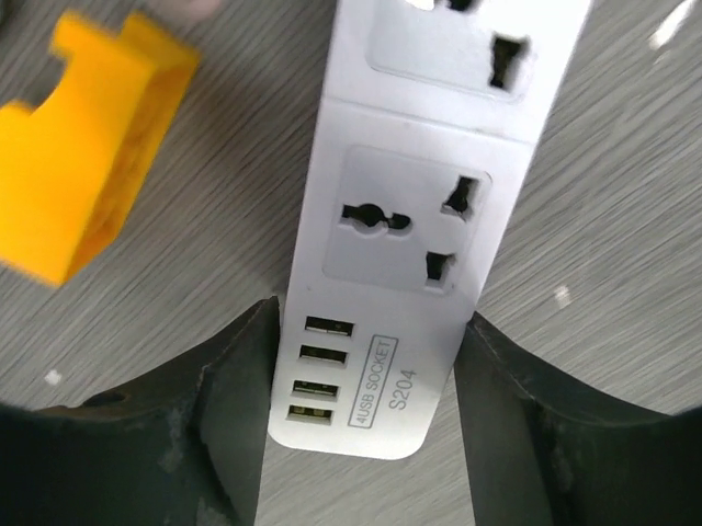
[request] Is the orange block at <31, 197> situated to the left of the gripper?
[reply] yes
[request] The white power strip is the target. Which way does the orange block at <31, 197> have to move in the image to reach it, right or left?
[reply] right
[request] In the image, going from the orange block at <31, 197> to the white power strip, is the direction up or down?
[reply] up
